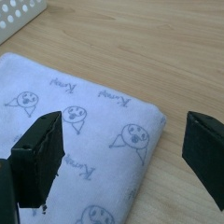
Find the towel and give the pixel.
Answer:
[105,140]

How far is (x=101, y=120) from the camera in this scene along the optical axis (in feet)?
0.500

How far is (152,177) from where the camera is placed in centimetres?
15.6

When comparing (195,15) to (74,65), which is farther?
(195,15)

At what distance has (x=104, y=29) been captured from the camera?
27.8cm

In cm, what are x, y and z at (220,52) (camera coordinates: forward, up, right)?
(22.8, 6.6, 12.1)

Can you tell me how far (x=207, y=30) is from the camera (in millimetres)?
253

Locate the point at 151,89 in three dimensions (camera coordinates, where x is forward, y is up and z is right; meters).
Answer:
(0.207, 0.023, 0.040)

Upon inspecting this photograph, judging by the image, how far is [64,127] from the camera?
155 millimetres

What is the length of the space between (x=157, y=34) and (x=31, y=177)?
241 millimetres

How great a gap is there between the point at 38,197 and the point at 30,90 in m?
0.136

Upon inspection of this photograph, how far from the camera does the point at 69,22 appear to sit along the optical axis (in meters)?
0.298

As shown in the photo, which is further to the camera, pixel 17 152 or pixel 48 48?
pixel 48 48

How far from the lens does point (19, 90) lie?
0.185 meters

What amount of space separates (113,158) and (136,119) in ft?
0.111

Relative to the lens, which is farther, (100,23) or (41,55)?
(100,23)

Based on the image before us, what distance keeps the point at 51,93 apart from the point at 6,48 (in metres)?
0.157

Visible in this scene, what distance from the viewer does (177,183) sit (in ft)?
0.498
